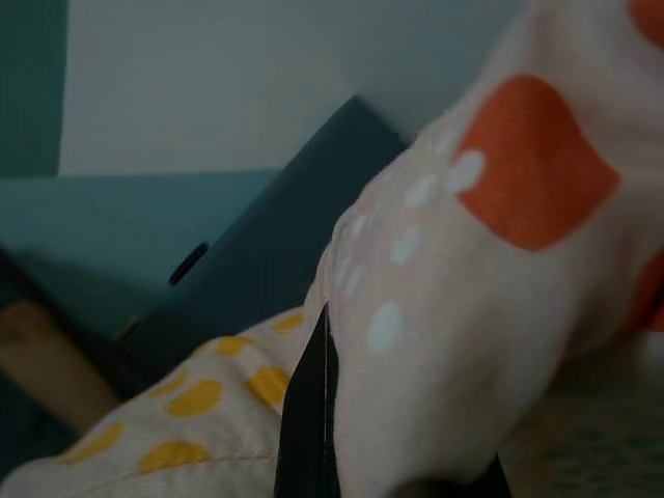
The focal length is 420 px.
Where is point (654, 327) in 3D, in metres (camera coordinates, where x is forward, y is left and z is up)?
(0.067, -0.051, -0.013)

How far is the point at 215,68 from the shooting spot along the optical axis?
0.831m

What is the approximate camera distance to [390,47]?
0.911m

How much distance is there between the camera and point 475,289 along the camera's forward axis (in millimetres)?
63

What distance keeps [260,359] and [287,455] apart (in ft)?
0.185

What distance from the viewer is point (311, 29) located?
836 millimetres

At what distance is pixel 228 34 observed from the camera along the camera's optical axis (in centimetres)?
82.0

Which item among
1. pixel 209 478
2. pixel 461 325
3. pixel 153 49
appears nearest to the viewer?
pixel 461 325

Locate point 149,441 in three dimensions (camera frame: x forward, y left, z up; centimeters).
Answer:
(10.0, 4.3, -4.7)

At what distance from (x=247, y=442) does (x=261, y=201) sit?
0.888 m

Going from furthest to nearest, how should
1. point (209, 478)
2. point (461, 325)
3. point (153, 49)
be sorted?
point (153, 49) > point (209, 478) > point (461, 325)

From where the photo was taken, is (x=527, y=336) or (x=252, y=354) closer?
(x=527, y=336)

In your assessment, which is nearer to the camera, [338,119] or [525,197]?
[525,197]

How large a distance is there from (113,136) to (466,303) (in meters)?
0.930

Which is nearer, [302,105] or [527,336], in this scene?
[527,336]

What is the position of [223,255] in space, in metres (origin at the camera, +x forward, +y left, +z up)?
(0.956, 0.247, -0.028)

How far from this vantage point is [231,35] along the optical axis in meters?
0.821

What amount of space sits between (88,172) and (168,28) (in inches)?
12.88

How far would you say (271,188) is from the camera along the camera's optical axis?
94.2 cm

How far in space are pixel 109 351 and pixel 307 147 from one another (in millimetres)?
580

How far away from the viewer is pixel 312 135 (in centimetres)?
93.3

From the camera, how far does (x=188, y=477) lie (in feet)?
0.299

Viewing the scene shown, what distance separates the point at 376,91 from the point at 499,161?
0.947 metres
